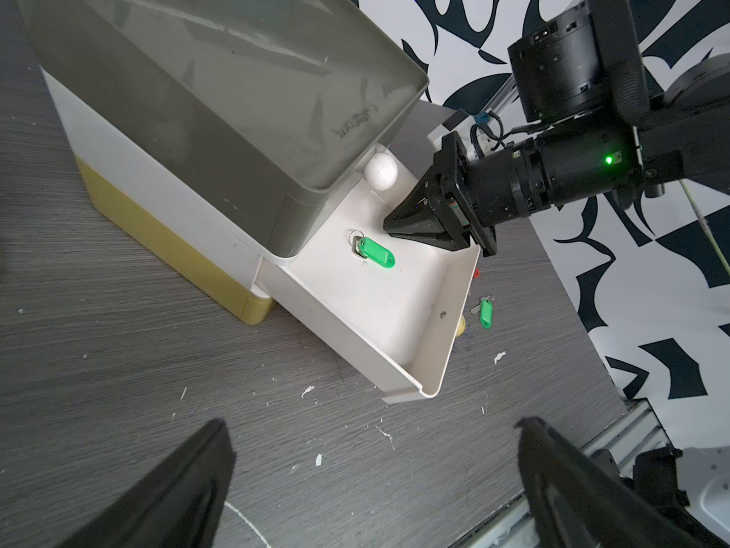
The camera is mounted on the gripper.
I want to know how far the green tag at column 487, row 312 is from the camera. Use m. About 0.510 metres
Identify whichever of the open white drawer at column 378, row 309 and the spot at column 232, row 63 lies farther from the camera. The open white drawer at column 378, row 309
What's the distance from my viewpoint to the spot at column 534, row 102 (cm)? About 20.5 centimetres
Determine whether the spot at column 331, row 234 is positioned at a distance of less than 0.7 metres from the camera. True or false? True
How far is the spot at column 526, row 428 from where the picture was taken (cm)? About 9.1 centimetres
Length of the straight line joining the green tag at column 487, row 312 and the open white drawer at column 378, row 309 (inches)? About 10.7 inches
